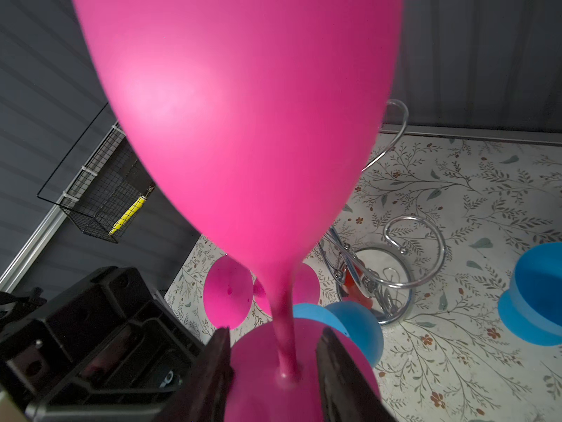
[INFO] real distance the surface at 421,164 to the surface at 55,60: 857 millimetres.
[INFO] depth of the surface at 378,240: 520 millimetres.
[INFO] distance camera to the surface at 55,60: 511 millimetres.
[INFO] the surface at 494,58 depth: 405 millimetres.
[INFO] sensor-to-surface at 482,64 distance: 421 millimetres.
[INFO] the surface at 421,164 depth (from camera): 541 millimetres.
[INFO] the surface at 301,293 distance from lens: 345 millimetres.
